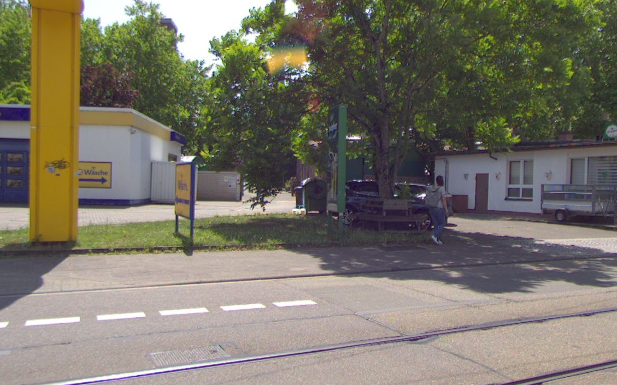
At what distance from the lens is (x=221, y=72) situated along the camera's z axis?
52.8 feet

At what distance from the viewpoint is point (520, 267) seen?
10101 millimetres

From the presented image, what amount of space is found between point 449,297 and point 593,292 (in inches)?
95.1

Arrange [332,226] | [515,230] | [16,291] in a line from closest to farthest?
[16,291] < [332,226] < [515,230]

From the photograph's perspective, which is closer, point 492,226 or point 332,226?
point 332,226

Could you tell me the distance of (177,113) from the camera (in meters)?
46.6

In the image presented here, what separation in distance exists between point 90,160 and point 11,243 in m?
16.6

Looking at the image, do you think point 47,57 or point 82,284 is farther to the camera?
point 47,57

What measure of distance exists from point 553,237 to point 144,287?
12.7 m

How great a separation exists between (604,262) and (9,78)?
40.4m

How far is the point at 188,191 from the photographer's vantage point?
11.8m

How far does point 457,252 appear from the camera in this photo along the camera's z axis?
12.0 metres

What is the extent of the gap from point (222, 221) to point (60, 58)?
566 cm

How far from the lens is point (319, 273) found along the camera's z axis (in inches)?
354

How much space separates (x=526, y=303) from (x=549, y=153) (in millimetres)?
19675

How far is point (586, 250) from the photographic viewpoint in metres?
13.0

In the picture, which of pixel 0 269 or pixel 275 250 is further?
pixel 275 250

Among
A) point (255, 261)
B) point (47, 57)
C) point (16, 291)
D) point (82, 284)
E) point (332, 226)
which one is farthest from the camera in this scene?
point (332, 226)

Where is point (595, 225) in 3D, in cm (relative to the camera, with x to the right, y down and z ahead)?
(1073, 119, 1984)

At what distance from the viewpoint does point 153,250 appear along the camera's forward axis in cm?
1077

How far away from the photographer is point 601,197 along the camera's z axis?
69.4 feet

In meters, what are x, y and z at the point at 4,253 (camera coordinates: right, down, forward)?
(-5.50, 1.05, 9.86)

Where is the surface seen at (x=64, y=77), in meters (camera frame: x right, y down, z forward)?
(-4.86, -2.19, 10.82)
